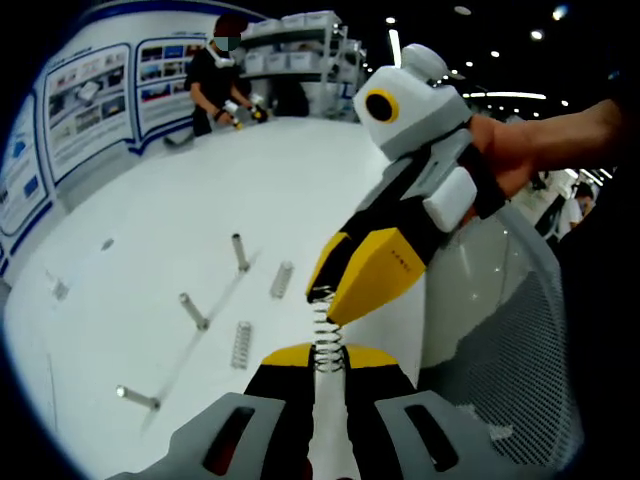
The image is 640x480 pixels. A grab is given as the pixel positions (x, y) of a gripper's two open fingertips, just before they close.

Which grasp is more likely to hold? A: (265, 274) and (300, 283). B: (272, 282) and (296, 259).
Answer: A

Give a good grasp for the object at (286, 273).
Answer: [[268, 276], [295, 283]]

